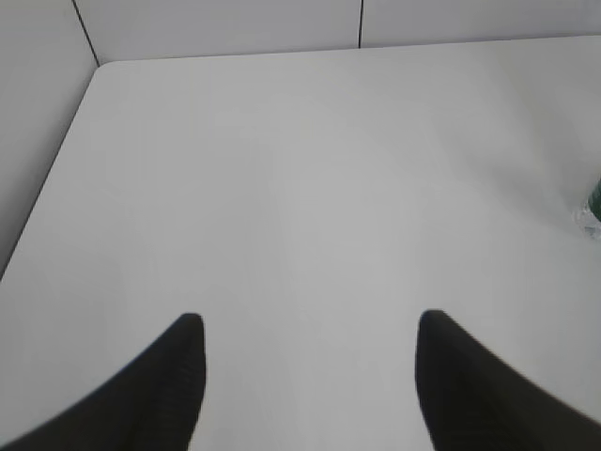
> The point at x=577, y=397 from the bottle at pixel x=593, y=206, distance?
about 18.6 centimeters
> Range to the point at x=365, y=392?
about 34.9 centimeters
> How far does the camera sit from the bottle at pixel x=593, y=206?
about 43.8 centimeters
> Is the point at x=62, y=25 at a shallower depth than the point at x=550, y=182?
no
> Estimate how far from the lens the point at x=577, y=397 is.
about 34.1 centimeters
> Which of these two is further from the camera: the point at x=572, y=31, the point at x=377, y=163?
the point at x=572, y=31
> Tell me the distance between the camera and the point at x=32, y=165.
about 53.2 centimeters
